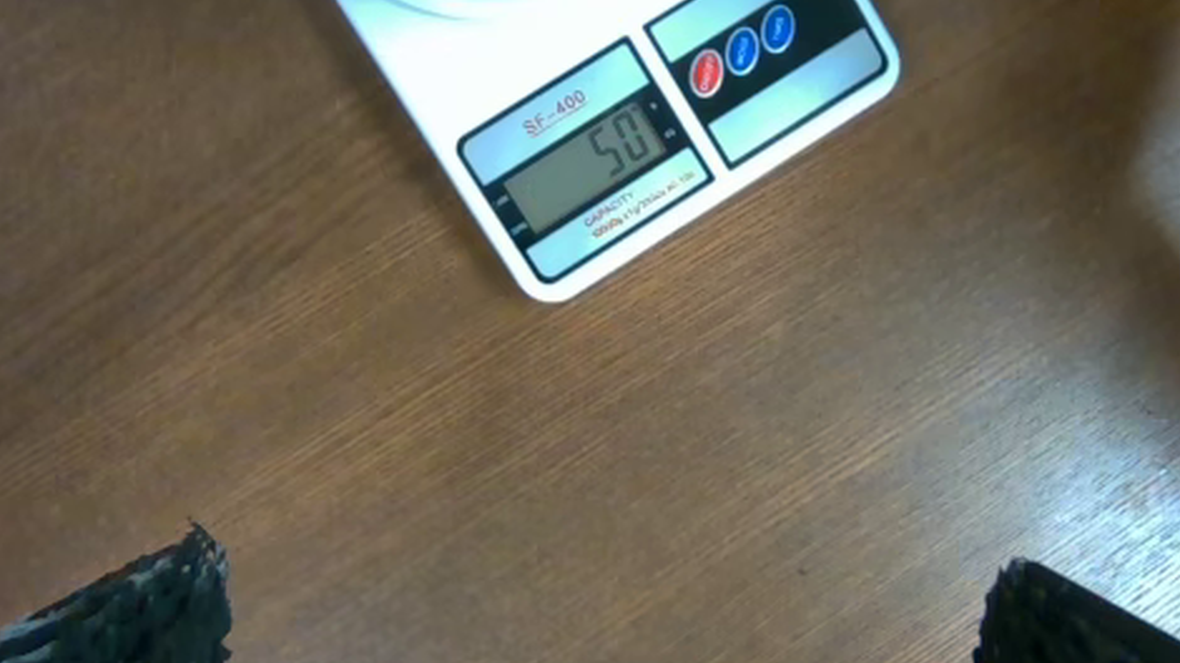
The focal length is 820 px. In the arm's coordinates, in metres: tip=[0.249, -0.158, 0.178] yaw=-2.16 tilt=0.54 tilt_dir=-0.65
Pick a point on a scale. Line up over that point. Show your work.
Scale: at (613, 91)
Where the gripper would land: (596, 454)
Gap right in the image ≈ 0.004 m
Gap up in the image ≈ 0.120 m
Image right, in the arm's axes = (cos(yaw), sin(yaw)) = (cos(-2.16), sin(-2.16)) = (-0.556, -0.831)
Image up, in the arm's axes = (-sin(yaw), cos(yaw)) = (0.831, -0.556)
Move = gap right × image right + gap up × image up = 0.004 × (-0.556, -0.831) + 0.120 × (0.831, -0.556) = (0.097, -0.070) m
Goal = tip + move = (0.249, -0.158) + (0.097, -0.070) = (0.346, -0.228) m
Distance to move = √(0.097² + (-0.070)²) = 0.120 m
Already lined up (within 0.02 m)? 0.120 ≥ 0.02, so no
